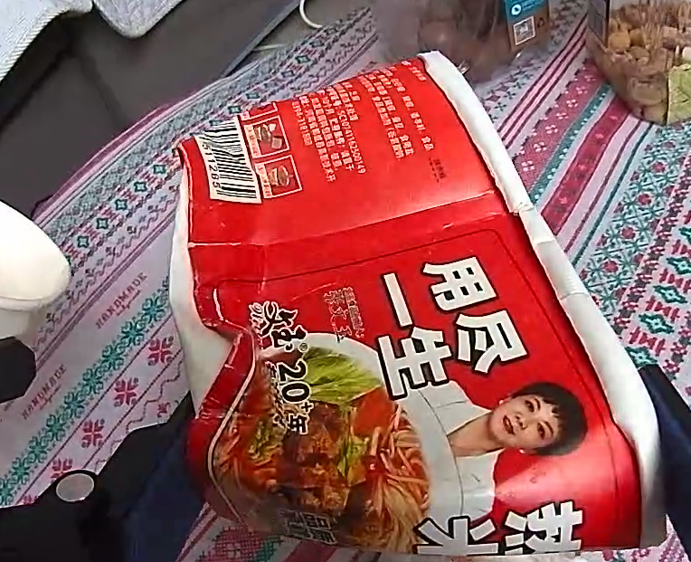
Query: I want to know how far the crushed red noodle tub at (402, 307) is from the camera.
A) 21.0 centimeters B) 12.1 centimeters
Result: B) 12.1 centimeters
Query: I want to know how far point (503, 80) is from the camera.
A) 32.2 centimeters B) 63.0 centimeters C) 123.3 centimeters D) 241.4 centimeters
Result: A) 32.2 centimeters
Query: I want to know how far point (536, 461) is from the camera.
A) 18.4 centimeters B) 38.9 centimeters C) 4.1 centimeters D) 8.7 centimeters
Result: D) 8.7 centimeters
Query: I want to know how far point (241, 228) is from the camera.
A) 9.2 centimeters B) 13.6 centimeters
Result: B) 13.6 centimeters
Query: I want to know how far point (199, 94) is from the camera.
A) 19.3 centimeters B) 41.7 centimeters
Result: B) 41.7 centimeters
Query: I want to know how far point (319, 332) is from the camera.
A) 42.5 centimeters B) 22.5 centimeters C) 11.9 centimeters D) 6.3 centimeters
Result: C) 11.9 centimeters
